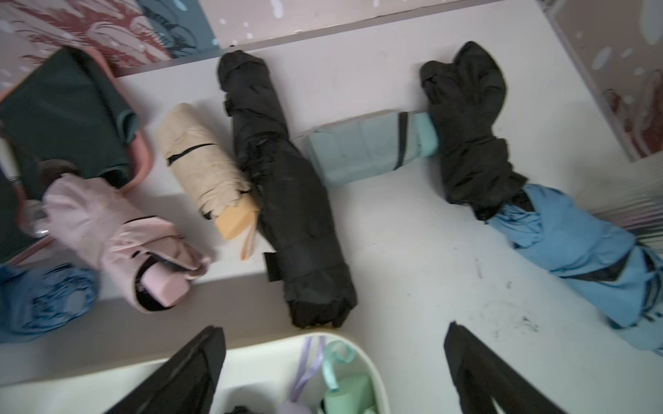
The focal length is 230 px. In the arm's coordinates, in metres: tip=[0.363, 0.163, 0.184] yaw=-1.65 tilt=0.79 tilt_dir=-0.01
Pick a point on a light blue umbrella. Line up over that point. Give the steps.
Light blue umbrella: at (574, 244)
Where the gripper would land: (342, 310)
Error right in the image: about 0.217 m
Error up in the image: about 0.057 m
Image right, in the arm's axes = (cos(yaw), sin(yaw)) = (cos(-1.65), sin(-1.65)) = (-0.079, -0.997)
Image up, in the arm's axes = (-sin(yaw), cos(yaw)) = (0.997, -0.079)
Move = error right * image right + error up * image up = 0.217 * (-0.079, -0.997) + 0.057 * (0.997, -0.079) = (0.040, -0.221) m
New position = tip + move = (0.363, 0.163) + (0.040, -0.221) = (0.403, -0.058) m
Distance to move = sqrt(0.040^2 + (-0.221)^2) = 0.225 m
Lined up before the move (within 0.02 m)? 0.225 >= 0.02, so no
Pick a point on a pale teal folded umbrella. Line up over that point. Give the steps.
Pale teal folded umbrella: at (358, 154)
Where the gripper would land: (342, 310)
Error right in the image: about 0.019 m
Error up in the image: about 0.157 m
Image right, in the arm's axes = (cos(yaw), sin(yaw)) = (cos(-1.65), sin(-1.65)) = (-0.079, -0.997)
Image up, in the arm's axes = (-sin(yaw), cos(yaw)) = (0.997, -0.079)
Move = error right * image right + error up * image up = 0.019 * (-0.079, -0.997) + 0.157 * (0.997, -0.079) = (0.155, -0.031) m
New position = tip + move = (0.363, 0.163) + (0.155, -0.031) = (0.518, 0.132) m
Distance to move = sqrt(0.155^2 + (-0.031)^2) = 0.158 m
Lined up before the move (within 0.02 m)? 0.158 >= 0.02, so no
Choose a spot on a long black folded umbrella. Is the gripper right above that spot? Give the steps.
Long black folded umbrella: at (287, 201)
Where the gripper would land: (342, 310)
Error right in the image: about -0.055 m
Error up in the image: about 0.095 m
Image right, in the arm's axes = (cos(yaw), sin(yaw)) = (cos(-1.65), sin(-1.65)) = (-0.079, -0.997)
Image up, in the arm's axes = (-sin(yaw), cos(yaw)) = (0.997, -0.079)
Move = error right * image right + error up * image up = -0.055 * (-0.079, -0.997) + 0.095 * (0.997, -0.079) = (0.099, 0.047) m
New position = tip + move = (0.363, 0.163) + (0.099, 0.047) = (0.462, 0.210) m
Distance to move = sqrt(0.099^2 + 0.047^2) = 0.110 m
Lined up (within 0.02 m)? 0.110 >= 0.02, so no
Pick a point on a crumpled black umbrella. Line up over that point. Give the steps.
Crumpled black umbrella: at (470, 135)
Where the gripper would land: (342, 310)
Error right in the image: about 0.135 m
Error up in the image: about 0.161 m
Image right, in the arm's axes = (cos(yaw), sin(yaw)) = (cos(-1.65), sin(-1.65)) = (-0.079, -0.997)
Image up, in the arm's axes = (-sin(yaw), cos(yaw)) = (0.997, -0.079)
Move = error right * image right + error up * image up = 0.135 * (-0.079, -0.997) + 0.161 * (0.997, -0.079) = (0.150, -0.147) m
New position = tip + move = (0.363, 0.163) + (0.150, -0.147) = (0.513, 0.016) m
Distance to move = sqrt(0.150^2 + (-0.147)^2) = 0.210 m
Lined up before the move (within 0.02 m)? 0.210 >= 0.02, so no
